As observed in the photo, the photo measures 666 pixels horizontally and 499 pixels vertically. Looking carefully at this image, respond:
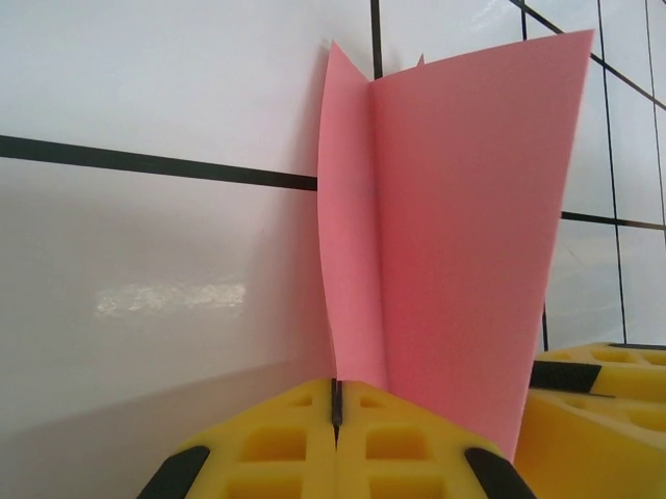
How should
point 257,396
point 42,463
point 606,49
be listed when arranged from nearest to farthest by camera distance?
point 42,463, point 257,396, point 606,49

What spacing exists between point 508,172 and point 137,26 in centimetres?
8.8

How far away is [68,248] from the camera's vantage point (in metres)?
0.079

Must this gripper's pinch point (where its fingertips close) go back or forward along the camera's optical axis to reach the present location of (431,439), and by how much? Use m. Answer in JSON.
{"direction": "back", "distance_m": 0.027}

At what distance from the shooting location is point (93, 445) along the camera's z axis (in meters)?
0.079

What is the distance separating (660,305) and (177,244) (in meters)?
0.340

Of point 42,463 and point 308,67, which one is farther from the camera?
point 308,67

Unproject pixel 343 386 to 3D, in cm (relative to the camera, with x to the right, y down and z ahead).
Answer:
(0.3, 2.8, 8.7)

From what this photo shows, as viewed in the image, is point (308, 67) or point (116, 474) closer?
point (116, 474)

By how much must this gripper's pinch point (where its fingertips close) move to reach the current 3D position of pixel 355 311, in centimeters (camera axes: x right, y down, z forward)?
(0.5, -1.8, 2.1)

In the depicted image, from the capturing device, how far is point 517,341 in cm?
9.8

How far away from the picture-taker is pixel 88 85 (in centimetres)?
8.2

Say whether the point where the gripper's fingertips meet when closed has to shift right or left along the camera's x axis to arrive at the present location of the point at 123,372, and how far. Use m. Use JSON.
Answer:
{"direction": "left", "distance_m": 0.044}

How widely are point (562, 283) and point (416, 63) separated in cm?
13.0

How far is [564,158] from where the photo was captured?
86 mm

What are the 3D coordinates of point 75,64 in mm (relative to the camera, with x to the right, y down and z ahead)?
(-51, -37, 81)

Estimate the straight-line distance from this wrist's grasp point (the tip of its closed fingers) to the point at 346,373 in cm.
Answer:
1.8

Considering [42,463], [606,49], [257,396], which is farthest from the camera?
[606,49]

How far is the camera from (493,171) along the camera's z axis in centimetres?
9.6

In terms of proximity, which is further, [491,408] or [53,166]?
[491,408]

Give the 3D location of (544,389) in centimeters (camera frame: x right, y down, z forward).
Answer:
(5.7, 3.7, 10.9)

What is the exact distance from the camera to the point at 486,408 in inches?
4.02

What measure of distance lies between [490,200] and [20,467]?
10.8 cm

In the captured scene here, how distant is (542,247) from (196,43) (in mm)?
93

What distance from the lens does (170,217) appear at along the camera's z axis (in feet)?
0.297

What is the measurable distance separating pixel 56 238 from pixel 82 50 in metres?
0.038

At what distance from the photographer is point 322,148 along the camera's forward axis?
4.49 inches
